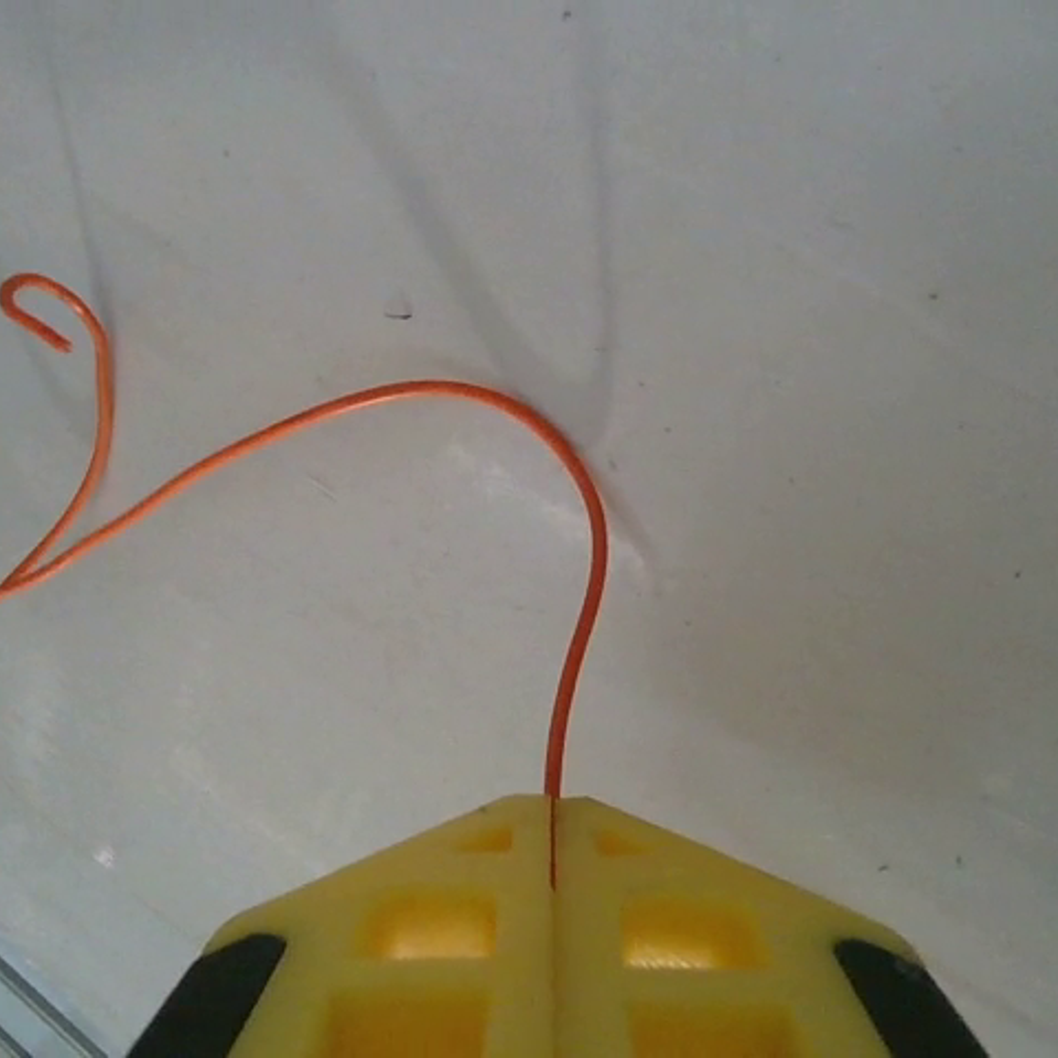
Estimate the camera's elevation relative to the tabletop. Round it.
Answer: 9 cm
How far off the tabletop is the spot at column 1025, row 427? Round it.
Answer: 0 cm
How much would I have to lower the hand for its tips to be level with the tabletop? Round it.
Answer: 2 cm
